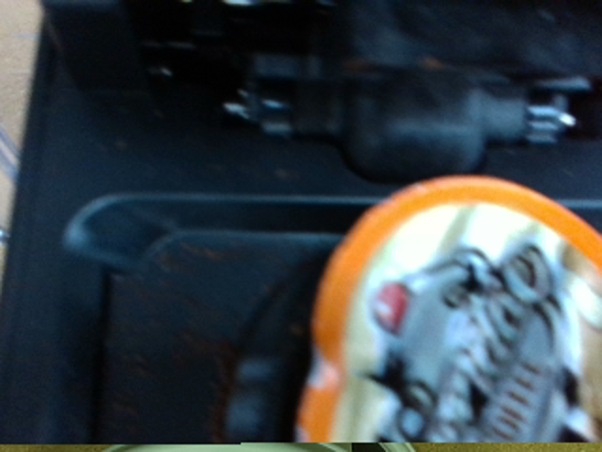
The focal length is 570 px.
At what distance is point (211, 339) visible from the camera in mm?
86

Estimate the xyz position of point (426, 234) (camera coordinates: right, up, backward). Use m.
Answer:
(0.014, -0.001, -0.070)

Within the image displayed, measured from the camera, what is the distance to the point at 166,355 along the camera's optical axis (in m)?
0.09

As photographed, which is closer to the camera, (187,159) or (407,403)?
(407,403)

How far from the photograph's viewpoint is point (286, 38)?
0.09 metres

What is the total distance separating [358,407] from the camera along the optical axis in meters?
0.06

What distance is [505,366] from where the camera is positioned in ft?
0.21

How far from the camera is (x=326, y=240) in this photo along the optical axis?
95mm

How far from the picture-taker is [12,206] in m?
0.08

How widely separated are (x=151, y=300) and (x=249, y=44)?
0.146 ft

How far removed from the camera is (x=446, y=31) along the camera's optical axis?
0.208ft

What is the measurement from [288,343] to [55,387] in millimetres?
30

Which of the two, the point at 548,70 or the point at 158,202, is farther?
the point at 158,202

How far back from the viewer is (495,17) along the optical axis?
0.06 metres

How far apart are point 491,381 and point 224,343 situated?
39mm

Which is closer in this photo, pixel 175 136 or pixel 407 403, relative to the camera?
pixel 407 403

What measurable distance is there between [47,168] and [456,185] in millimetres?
58

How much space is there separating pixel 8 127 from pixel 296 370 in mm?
210

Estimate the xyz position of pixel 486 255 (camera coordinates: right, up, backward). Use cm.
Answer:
(2.1, -0.4, -7.0)

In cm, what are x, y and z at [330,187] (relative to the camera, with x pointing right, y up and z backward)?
(0.3, 0.6, -8.9)
